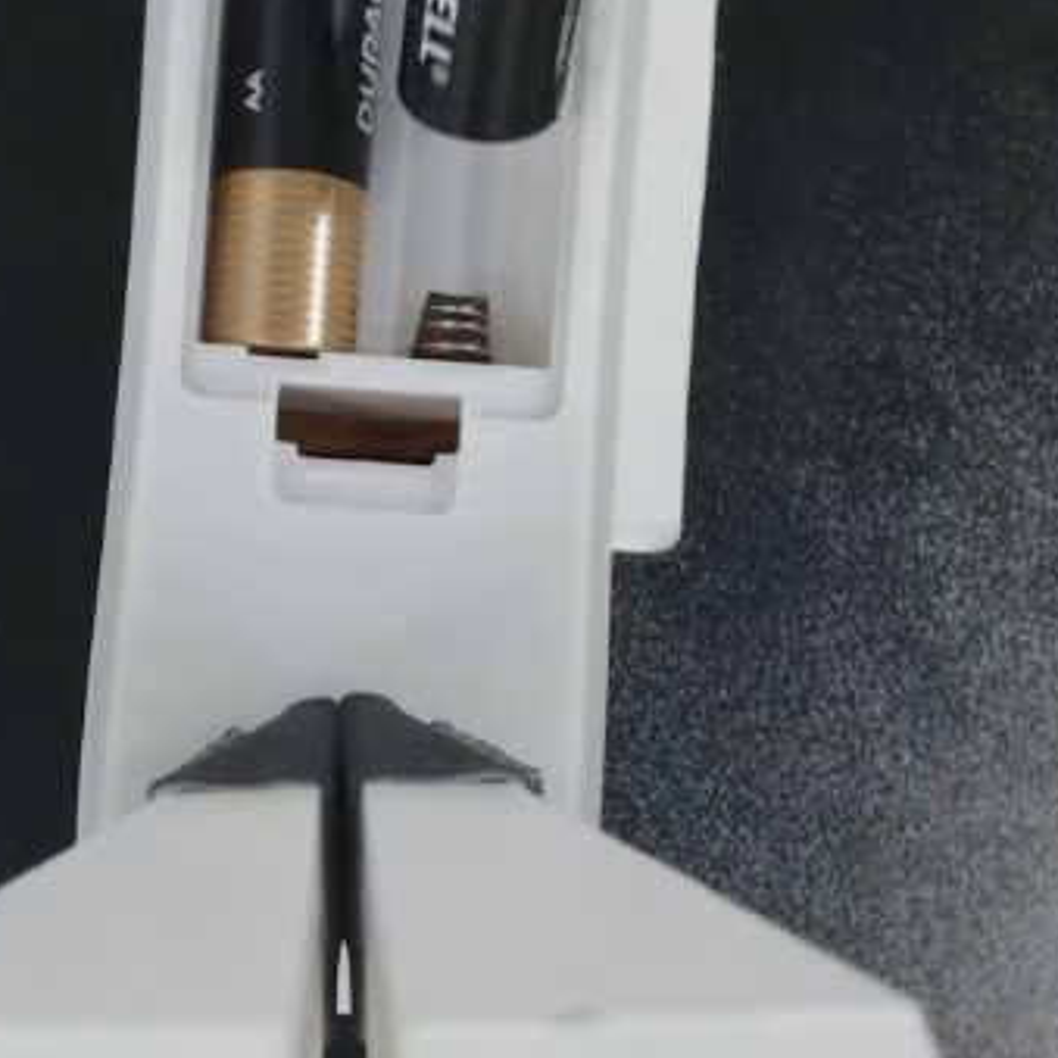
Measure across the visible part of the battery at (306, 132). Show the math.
Actual span: about 1.4 cm
Opposite edges: (218, 127), (374, 137)
Span in the image = sqrt((374 - 218)^2 + (137 - 127)^2) = 156 px
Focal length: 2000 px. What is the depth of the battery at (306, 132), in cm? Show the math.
Distance from the camera = focal length * actual span / span in the image = 2000 * 1.4 / 156 = 17.9 cm
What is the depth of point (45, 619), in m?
0.198
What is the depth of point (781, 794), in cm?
19.8
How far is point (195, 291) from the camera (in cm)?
17.6
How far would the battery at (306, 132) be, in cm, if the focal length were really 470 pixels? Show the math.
Distance from the camera = focal length * actual span / span in the image = 470 * 1.4 / 156 = 4.2 cm
